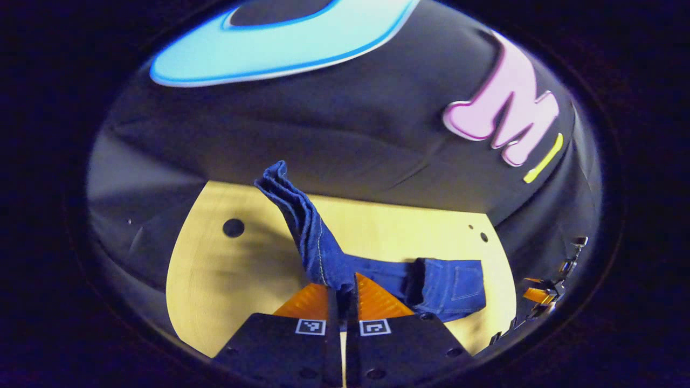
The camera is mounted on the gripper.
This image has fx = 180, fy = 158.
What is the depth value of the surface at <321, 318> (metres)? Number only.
0.066
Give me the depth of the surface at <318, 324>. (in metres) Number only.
0.059
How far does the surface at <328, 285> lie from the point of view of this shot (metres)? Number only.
0.108
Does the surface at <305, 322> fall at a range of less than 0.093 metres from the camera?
yep
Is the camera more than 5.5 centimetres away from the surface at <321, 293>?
yep
